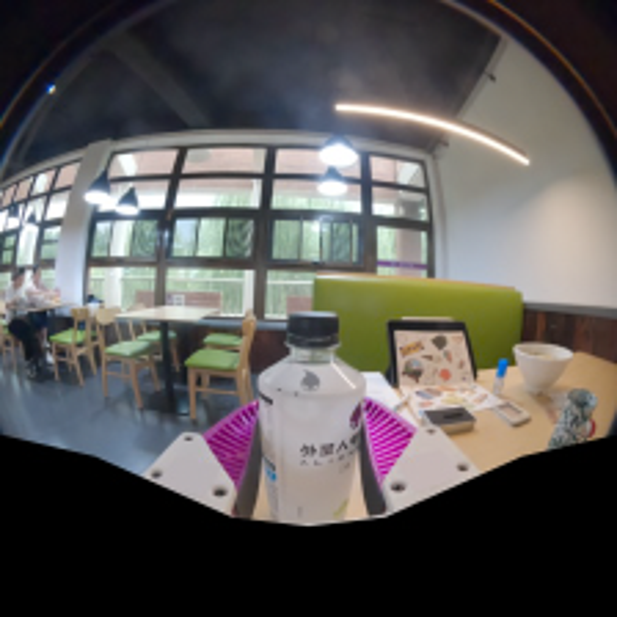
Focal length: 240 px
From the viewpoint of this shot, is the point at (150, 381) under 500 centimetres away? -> Yes.
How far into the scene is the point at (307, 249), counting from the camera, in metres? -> 2.941 metres.
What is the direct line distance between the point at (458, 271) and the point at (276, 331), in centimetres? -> 227.7 centimetres.
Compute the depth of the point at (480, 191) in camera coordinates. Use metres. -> 1.797 metres.
